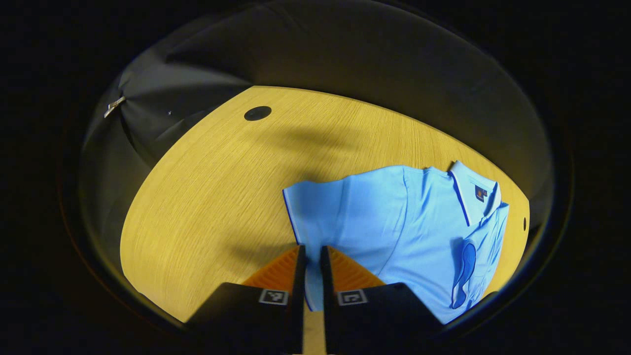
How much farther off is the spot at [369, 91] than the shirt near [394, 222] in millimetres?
71 mm
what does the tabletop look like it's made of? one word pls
Wood
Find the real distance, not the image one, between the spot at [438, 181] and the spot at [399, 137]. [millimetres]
100 mm
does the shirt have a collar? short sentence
Yes, the shirt has a collar.
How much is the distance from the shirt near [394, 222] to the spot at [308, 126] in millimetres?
192 mm
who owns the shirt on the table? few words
Can't tell from the photo.
